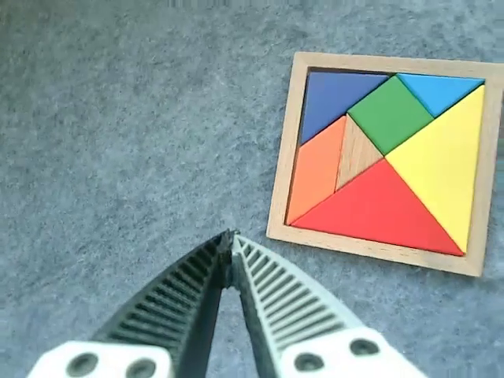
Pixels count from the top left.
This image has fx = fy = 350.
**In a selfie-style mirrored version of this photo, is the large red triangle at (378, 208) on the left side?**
yes

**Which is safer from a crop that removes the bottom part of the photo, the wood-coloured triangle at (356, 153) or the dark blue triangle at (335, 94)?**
the dark blue triangle

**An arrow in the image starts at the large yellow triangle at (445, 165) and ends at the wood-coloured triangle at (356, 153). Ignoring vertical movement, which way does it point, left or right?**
left

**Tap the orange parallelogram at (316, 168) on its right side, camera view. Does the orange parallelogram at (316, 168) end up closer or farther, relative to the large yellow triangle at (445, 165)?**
farther

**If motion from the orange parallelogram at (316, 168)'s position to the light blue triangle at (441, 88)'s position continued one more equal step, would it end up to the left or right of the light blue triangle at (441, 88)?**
right

